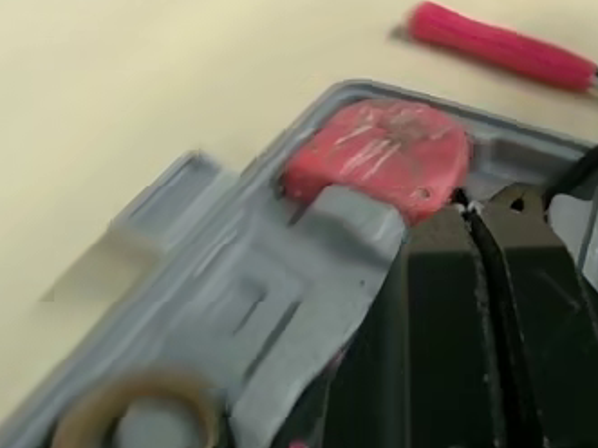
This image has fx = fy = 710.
Query: What's the range from the camera to the surface at (494,373)? Roughly is fine. Reply in plain English.
Result: It's about 0.06 metres away.
Query: What's nearer the camera in this picture, the surface at (597,170) or the surface at (416,288)? Reply in plain English.
Result: The surface at (416,288), I think.
Query: Of the surface at (562,369) and the surface at (523,65), which is a longer way from the camera? Reply in plain English.
Result: The surface at (523,65) sits farther back.
Query: Straight-line distance, the surface at (523,65) to the surface at (597,170)? Roughly is fine. Reply in plain English.
Result: It comes to 0.10 metres.
Query: I want to know how far the surface at (280,221) is from the camera. Roughly is fine. Reply in plain English.
Result: That's 0.24 metres.
Query: Could you estimate how far the surface at (261,266) is from the camera? Roughly is fine. Reply in plain English.
Result: Maybe 0.23 metres.
Query: From the surface at (494,373), how far is the surface at (261,266)? Roughly is fine. Reply in plain English.
Result: Roughly 0.17 metres in a straight line.
